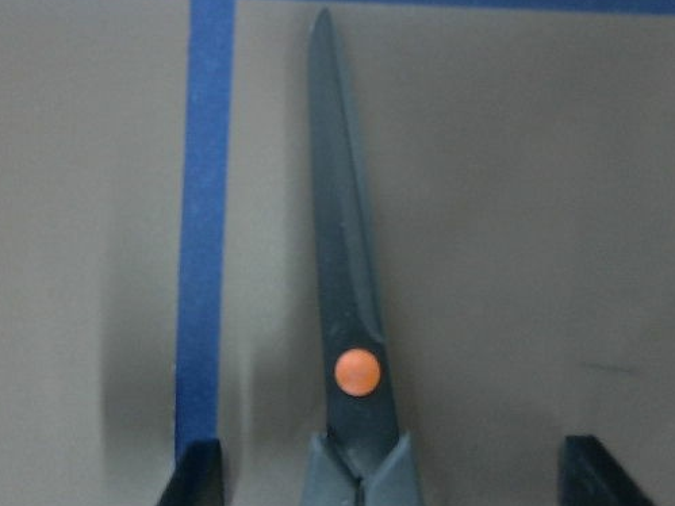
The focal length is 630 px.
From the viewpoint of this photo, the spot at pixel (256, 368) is 14.9 cm away.
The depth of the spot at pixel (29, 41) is 14.4 cm.
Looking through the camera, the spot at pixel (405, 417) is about 14.9 cm away.
